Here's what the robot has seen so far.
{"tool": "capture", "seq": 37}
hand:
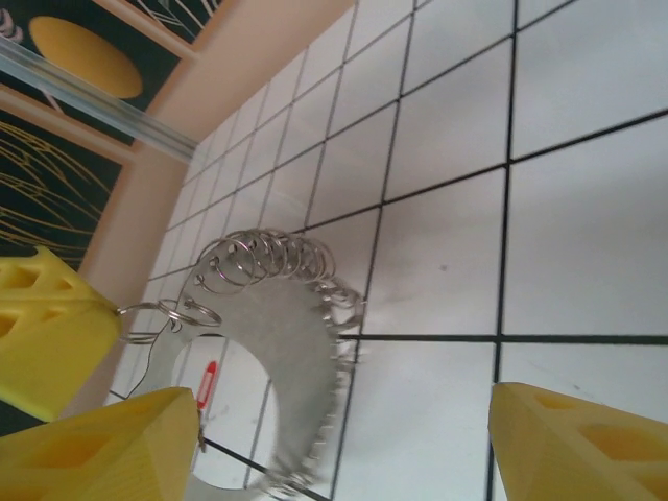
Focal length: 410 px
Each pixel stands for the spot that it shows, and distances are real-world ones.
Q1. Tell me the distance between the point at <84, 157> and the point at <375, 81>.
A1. 65.5 cm

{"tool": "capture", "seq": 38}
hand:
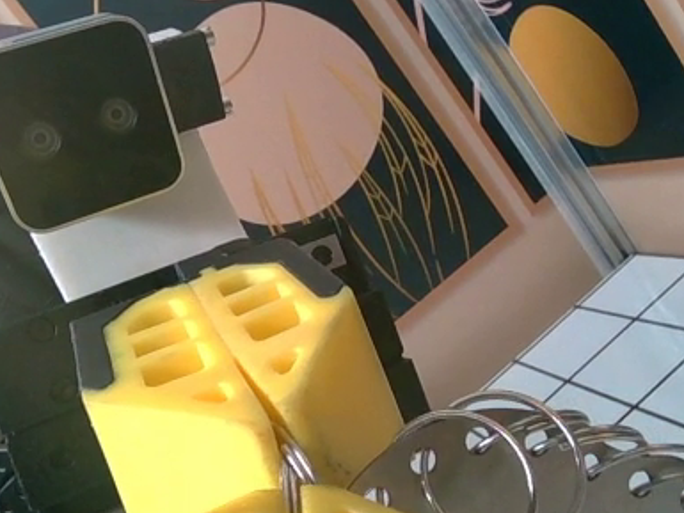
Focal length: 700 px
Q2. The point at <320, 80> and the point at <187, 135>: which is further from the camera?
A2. the point at <320, 80>

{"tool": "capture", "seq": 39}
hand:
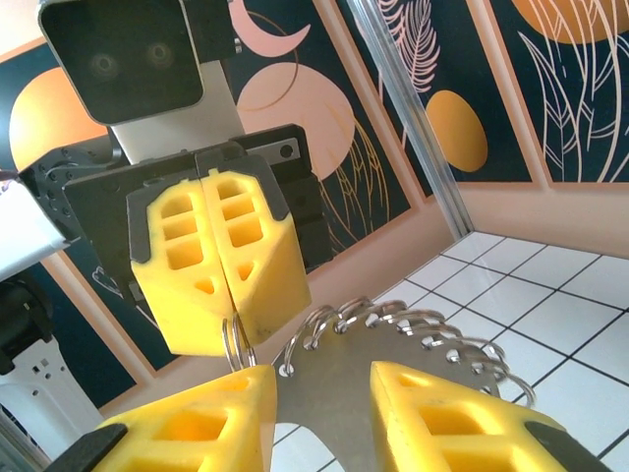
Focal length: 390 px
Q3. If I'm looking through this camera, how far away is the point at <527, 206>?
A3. 72.5 cm

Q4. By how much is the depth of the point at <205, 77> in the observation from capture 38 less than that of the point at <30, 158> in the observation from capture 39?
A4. 49.9 cm

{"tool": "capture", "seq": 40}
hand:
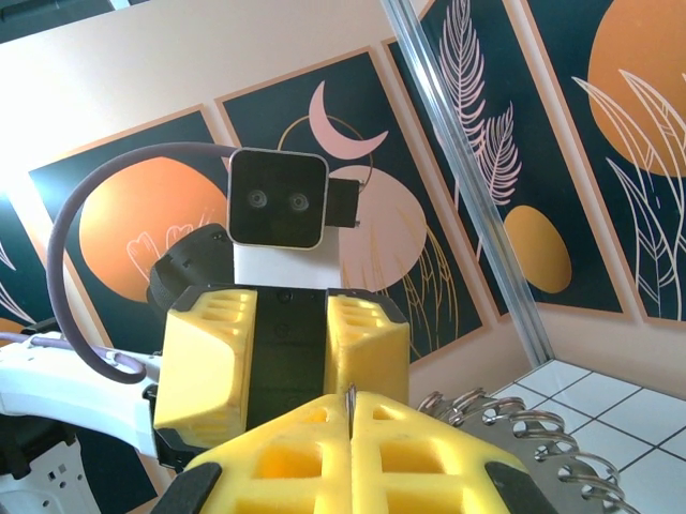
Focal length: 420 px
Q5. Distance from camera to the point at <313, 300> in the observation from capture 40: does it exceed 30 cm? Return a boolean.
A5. false

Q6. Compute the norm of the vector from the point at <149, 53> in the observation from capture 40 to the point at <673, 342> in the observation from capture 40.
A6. 96.1 cm

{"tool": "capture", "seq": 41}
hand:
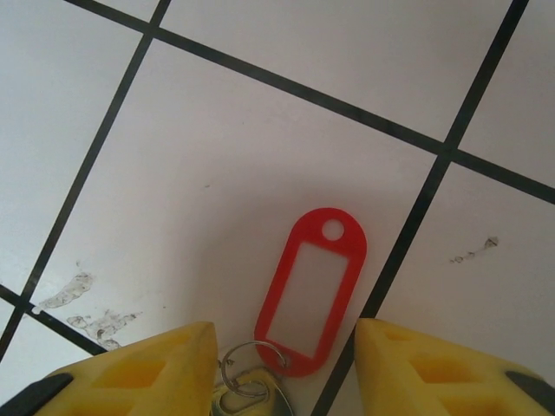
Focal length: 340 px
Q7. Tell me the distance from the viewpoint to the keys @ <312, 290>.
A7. 9.8 cm

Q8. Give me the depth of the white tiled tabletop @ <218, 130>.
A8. 10.6 cm

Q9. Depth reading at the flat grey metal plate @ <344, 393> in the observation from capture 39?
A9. 10.8 cm

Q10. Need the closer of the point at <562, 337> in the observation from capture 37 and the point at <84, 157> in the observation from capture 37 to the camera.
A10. the point at <562, 337> in the observation from capture 37

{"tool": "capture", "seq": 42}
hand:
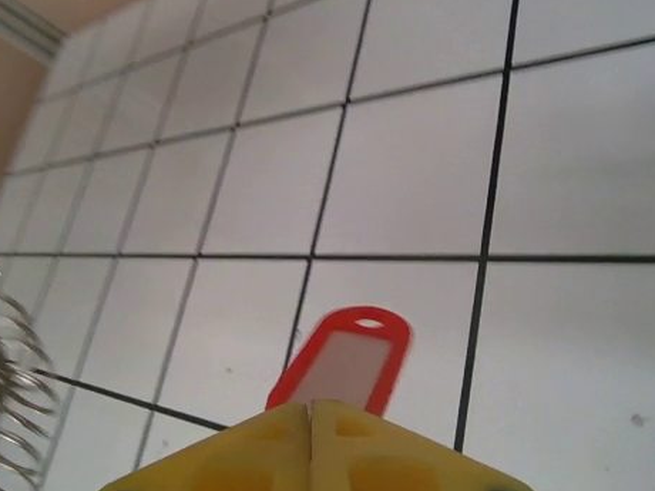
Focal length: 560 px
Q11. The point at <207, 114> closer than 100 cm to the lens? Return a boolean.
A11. true

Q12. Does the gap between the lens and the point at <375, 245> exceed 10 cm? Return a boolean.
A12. true

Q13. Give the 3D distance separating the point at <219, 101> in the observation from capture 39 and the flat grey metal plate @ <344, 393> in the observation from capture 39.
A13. 12.3 cm

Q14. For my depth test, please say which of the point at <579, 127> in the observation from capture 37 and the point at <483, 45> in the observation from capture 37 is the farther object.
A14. the point at <483, 45> in the observation from capture 37

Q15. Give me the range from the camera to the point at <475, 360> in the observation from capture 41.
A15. 6.7 cm

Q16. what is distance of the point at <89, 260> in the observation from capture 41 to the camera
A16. 11.0 cm

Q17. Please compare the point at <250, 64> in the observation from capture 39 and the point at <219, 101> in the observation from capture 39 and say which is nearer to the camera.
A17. the point at <219, 101> in the observation from capture 39

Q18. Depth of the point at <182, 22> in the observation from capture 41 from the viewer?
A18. 11.0 cm

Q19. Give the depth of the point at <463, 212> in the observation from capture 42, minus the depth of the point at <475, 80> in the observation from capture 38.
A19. -59.9 cm

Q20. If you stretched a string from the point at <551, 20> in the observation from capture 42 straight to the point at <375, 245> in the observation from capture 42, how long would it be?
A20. 14.1 cm

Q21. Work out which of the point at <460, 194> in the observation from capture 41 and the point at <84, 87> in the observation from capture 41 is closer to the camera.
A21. the point at <460, 194> in the observation from capture 41

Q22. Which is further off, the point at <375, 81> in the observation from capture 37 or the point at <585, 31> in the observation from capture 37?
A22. the point at <375, 81> in the observation from capture 37

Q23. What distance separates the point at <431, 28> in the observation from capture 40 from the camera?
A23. 80.0 cm

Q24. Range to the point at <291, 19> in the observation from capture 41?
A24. 10.4 cm

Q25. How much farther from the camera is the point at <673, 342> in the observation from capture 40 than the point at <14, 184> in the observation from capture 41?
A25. 48.0 cm

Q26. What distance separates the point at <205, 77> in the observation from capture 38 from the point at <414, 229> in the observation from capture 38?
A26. 69.9 cm

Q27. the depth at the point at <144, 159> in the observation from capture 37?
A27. 85.5 cm

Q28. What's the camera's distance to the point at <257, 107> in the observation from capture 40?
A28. 79.3 cm

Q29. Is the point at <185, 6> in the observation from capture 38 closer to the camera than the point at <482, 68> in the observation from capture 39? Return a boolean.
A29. false

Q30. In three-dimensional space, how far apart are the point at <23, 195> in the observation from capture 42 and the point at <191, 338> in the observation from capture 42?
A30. 37.0 cm

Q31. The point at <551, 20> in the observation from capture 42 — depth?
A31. 27.8 cm

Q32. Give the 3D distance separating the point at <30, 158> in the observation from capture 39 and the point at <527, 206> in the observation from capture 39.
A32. 90.2 cm

